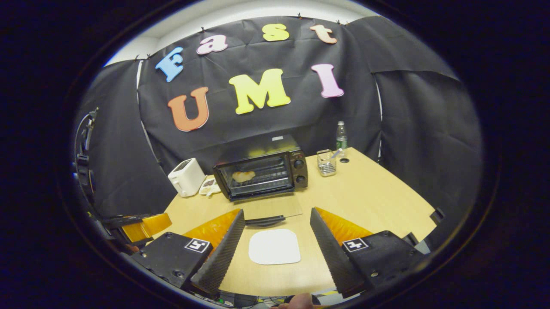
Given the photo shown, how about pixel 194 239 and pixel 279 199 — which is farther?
pixel 279 199

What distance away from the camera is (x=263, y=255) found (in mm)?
290

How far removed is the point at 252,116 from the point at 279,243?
784mm

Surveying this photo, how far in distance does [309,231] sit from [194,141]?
885 mm

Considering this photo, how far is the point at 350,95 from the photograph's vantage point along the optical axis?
0.759 meters

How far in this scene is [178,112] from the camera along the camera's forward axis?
702 mm

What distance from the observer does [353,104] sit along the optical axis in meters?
0.781

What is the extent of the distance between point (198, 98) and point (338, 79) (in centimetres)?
94.4

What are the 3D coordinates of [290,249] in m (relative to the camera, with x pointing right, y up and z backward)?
(0.041, -0.286, -0.297)

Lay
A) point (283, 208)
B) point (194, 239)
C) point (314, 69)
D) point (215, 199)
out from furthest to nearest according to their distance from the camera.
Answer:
point (314, 69) → point (215, 199) → point (283, 208) → point (194, 239)

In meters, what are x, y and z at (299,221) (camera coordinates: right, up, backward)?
(0.078, -0.235, -0.402)

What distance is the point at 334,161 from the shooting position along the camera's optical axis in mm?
584

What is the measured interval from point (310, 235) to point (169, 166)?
3.335 feet

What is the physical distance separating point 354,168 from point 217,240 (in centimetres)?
67.7

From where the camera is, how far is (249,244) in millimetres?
328

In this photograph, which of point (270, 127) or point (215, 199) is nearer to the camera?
point (215, 199)

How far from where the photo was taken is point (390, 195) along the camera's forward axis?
0.366 m

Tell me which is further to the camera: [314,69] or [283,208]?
[314,69]

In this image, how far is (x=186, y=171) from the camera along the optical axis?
60.6 cm

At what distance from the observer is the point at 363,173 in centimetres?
54.5

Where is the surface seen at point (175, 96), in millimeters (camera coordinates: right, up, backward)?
(-679, 472, -655)

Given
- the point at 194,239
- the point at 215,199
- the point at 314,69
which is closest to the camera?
the point at 194,239

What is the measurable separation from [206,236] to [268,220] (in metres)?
0.336
